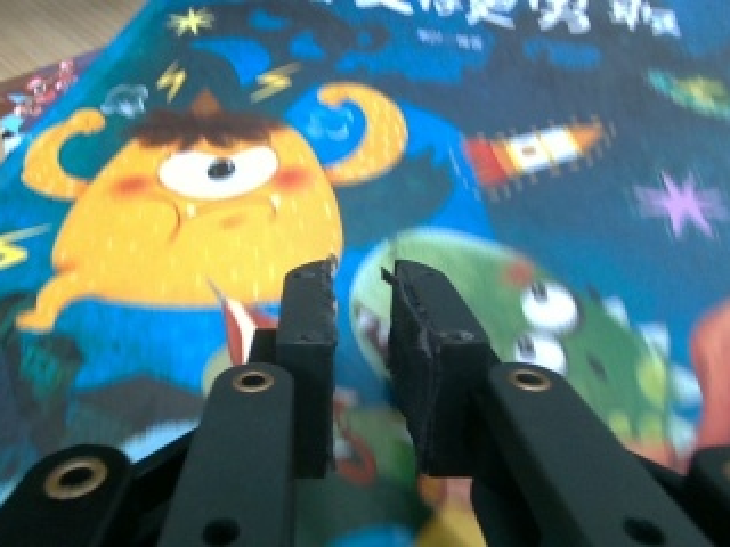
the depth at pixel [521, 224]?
133 millimetres
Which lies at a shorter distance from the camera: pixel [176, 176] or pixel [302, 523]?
Pixel [302, 523]
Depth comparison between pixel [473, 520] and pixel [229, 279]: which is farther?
Pixel [229, 279]
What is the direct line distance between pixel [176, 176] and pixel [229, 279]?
42 millimetres
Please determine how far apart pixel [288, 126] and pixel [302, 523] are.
112 millimetres
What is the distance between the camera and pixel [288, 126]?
154 millimetres
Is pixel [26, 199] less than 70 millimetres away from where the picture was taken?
No
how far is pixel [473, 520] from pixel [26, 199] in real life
147 millimetres
